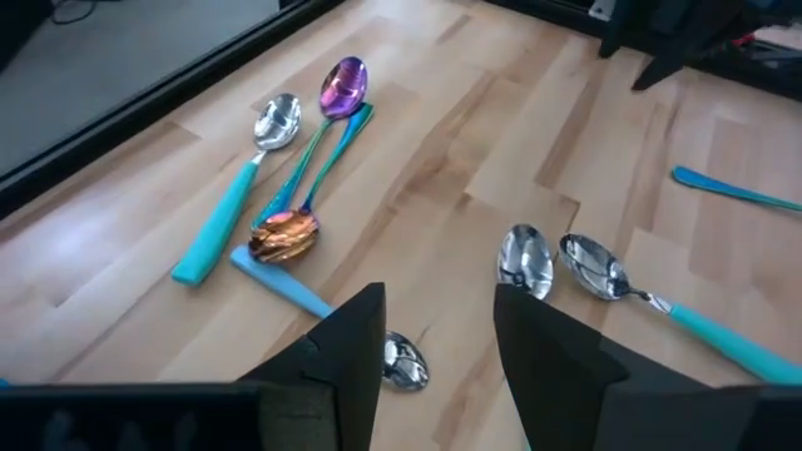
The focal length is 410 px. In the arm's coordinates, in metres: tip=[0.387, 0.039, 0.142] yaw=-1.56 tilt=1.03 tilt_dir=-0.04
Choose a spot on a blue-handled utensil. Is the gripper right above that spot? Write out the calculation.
Blue-handled utensil: pixel (597, 269)
Going straight down, the gripper lands at: (402, 431)
Gap right in the image ≈ 0.134 m
Gap up in the image ≈ 0.101 m
Image right, in the arm's axes = (cos(yaw), sin(yaw)) = (cos(-1.56), sin(-1.56)) = (0.011, -1.000)
Image up, in the arm's axes = (-sin(yaw), cos(yaw)) = (1.000, 0.011)
Move = gap right × image right + gap up × image up = 0.134 × (0.011, -1.000) + 0.101 × (1.000, 0.011) = (0.102, -0.133) m
Goal = tip + move = (0.387, 0.039) + (0.102, -0.133) = (0.489, -0.094) m
Length of the move = √(0.102² + (-0.133)²) = 0.168 m
Lined up (within 0.02 m)? 0.168 ≥ 0.02, so no
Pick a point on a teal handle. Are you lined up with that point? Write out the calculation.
Teal handle: pixel (689, 177)
Going straight down, the gripper lands at: (402, 431)
Gap right in the image ≈ 0.255 m
Gap up in the image ≈ 0.205 m
Image right, in the arm's axes = (cos(yaw), sin(yaw)) = (cos(-1.56), sin(-1.56)) = (0.011, -1.000)
Image up, in the arm's axes = (-sin(yaw), cos(yaw)) = (1.000, 0.011)
Move = gap right × image right + gap up × image up = 0.255 × (0.011, -1.000) + 0.205 × (1.000, 0.011) = (0.208, -0.253) m
Goal = tip + move = (0.387, 0.039) + (0.208, -0.253) = (0.595, -0.214) m
Length of the move = √(0.208² + (-0.253)²) = 0.328 m
Lined up (within 0.02 m)? 0.328 ≥ 0.02, so no
